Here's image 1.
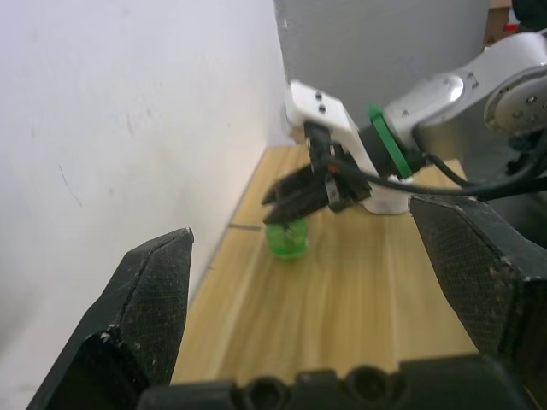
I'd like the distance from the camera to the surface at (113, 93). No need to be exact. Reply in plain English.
Somewhere near 234 mm.
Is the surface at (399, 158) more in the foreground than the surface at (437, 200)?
No
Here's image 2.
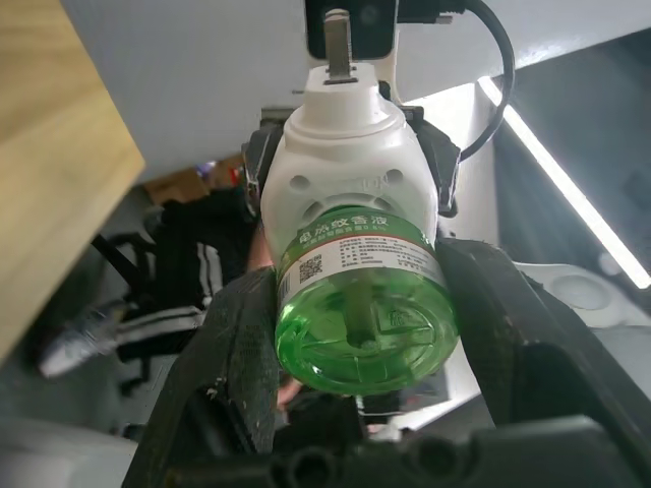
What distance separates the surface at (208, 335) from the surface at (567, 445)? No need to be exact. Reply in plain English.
My estimate is 59 mm.
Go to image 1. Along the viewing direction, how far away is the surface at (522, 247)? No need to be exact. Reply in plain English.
It's 66 mm away.
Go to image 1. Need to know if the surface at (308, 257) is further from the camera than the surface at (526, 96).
Yes
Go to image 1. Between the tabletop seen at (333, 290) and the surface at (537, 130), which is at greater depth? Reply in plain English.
The tabletop seen at (333, 290) is farther.
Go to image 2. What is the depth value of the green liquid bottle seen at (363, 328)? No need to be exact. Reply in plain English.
89 mm from the camera.
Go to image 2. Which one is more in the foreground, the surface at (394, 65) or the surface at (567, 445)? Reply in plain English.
Closer: the surface at (567, 445)
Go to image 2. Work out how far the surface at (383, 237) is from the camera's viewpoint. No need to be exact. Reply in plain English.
Close to 88 mm.
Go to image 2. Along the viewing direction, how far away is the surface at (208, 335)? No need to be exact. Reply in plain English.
About 74 mm.
